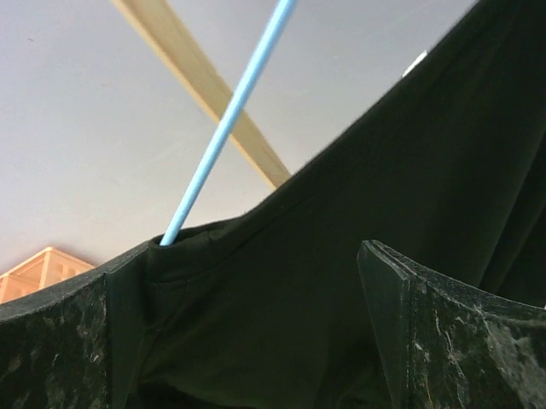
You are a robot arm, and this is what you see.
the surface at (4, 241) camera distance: 0.446 m
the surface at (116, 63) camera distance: 0.320 m
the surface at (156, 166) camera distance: 0.423 m
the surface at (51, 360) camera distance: 0.075 m
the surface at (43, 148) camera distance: 0.364 m
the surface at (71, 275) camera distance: 0.478 m
